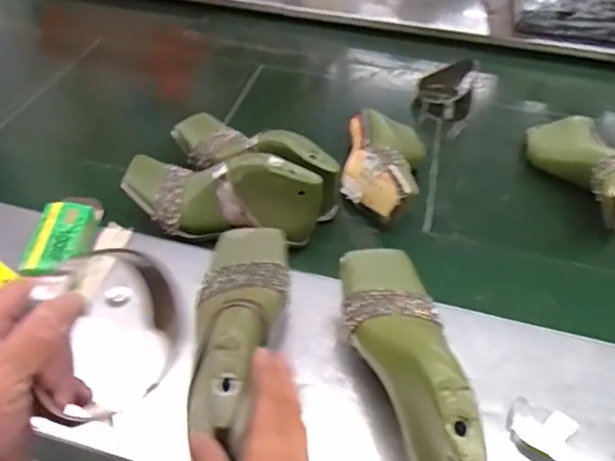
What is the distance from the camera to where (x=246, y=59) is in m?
1.186

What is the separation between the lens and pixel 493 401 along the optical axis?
0.533 metres

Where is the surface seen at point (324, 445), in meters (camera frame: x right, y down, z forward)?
(0.013, 0.178, 0.502)

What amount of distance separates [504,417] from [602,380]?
10.2cm

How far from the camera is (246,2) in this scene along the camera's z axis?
3.936ft

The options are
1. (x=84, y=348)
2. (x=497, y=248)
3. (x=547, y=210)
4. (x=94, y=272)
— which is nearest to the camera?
(x=84, y=348)

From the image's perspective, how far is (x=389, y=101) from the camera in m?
1.037

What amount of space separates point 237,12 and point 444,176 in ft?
1.948

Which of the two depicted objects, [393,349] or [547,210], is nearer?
[393,349]

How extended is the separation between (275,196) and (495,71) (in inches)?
30.86

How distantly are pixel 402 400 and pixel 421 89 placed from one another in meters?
0.660

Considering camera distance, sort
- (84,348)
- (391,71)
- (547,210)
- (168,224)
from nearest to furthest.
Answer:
(84,348) < (168,224) < (547,210) < (391,71)

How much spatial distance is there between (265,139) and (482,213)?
1.000 ft

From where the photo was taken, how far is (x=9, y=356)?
0.295 metres

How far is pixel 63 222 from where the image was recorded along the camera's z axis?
618 mm

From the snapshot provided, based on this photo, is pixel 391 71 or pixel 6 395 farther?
pixel 391 71

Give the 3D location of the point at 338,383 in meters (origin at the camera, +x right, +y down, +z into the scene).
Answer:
(0.026, 0.136, 0.541)

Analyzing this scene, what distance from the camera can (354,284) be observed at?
21.60 inches

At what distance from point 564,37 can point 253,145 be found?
0.699 metres

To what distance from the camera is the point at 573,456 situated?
1.605 ft

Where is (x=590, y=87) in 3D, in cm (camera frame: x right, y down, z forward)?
(55.4, -28.1, 125.9)

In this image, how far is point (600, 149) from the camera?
0.844 metres

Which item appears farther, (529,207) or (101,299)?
(529,207)
